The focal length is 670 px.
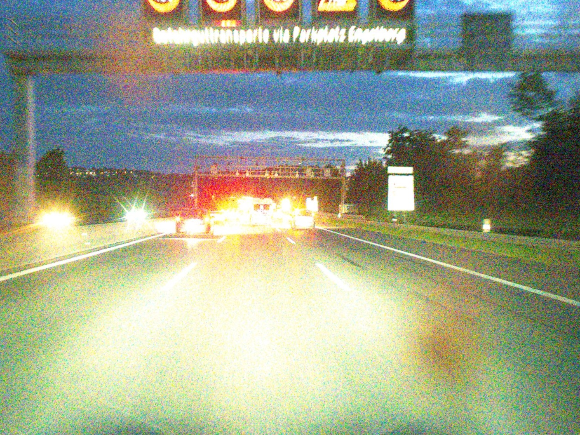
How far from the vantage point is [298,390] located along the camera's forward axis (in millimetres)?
5666

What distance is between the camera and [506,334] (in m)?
8.49

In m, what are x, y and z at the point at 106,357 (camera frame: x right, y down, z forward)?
(-1.87, 1.36, 6.75)

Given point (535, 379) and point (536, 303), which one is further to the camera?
point (536, 303)

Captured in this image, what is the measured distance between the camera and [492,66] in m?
22.9

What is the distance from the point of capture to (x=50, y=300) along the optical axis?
10571 millimetres

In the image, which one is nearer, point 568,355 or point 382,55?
point 568,355

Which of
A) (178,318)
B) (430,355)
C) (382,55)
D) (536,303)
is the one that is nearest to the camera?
(430,355)

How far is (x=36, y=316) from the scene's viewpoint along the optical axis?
9.03 meters

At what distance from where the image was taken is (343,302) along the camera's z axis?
10941 millimetres

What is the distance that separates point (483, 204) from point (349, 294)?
32.7m

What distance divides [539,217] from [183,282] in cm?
2602

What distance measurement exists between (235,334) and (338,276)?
7.42 m

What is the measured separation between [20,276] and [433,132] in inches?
2382

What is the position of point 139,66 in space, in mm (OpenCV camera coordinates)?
(-5094, -4851, 22267)

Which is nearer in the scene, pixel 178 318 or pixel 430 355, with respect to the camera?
pixel 430 355

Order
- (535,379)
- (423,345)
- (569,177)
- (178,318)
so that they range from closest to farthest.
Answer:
(535,379)
(423,345)
(178,318)
(569,177)

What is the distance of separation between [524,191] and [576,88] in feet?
18.0

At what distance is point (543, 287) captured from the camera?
13.8 metres

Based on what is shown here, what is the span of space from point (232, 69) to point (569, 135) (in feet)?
55.4

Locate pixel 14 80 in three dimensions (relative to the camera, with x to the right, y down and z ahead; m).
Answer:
(-9.23, -4.38, 21.99)

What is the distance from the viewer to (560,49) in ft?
75.0

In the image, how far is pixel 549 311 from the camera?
34.1ft
